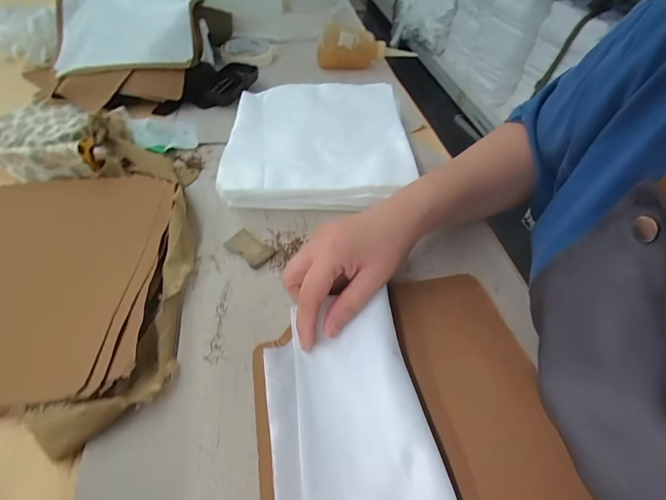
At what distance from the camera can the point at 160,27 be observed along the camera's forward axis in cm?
55.9

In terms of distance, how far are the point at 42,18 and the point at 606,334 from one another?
0.840 m

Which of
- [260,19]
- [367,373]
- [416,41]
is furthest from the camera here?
[416,41]

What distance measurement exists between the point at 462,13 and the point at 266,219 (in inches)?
98.03

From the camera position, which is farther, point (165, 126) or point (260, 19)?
point (260, 19)

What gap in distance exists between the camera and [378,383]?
0.851ft

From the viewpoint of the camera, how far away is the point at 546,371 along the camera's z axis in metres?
0.246

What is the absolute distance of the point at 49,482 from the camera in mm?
229

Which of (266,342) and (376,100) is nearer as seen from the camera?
(266,342)

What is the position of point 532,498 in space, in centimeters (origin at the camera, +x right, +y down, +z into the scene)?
(13.8, 17.1, 24.9)

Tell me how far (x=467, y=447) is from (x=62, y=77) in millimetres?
650

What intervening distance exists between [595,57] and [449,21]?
2.486 metres

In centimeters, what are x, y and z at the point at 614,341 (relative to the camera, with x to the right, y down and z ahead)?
(16.4, 5.3, 21.0)

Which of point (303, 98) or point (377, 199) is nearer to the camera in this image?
point (377, 199)

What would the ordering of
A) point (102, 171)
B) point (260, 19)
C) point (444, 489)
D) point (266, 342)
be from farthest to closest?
point (260, 19) → point (102, 171) → point (266, 342) → point (444, 489)

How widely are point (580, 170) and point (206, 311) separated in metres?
0.319

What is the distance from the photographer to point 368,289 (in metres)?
0.291

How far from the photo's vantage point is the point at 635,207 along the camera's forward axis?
20.7 cm

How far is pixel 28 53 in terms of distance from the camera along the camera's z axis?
0.579m

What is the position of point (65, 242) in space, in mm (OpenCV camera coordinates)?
(-277, -8, 374)

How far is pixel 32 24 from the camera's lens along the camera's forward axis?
0.573 meters

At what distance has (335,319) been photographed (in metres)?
0.290

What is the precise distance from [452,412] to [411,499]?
87 mm
